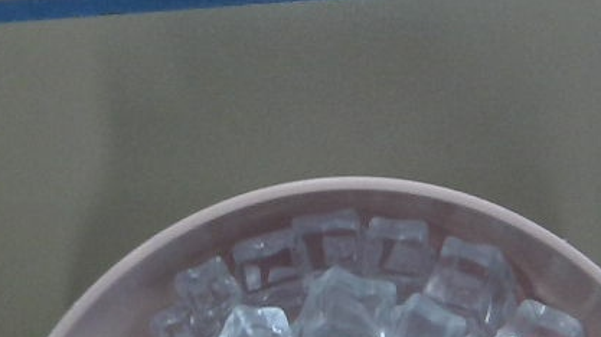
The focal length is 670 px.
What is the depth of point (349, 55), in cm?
28.0
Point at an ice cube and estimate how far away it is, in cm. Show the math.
Pixel: (399, 257)
Edges: (362, 256), (433, 261)
Size in the image = sqrt((433 - 362)**2 + (261 - 256)**2) = 71 px
Physical size ~ 2.4 cm
Depth = focal length * physical size / size in the image = 670 * 2.4 / 71 = 22.6 cm
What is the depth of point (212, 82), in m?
0.279
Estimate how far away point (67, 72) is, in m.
0.279
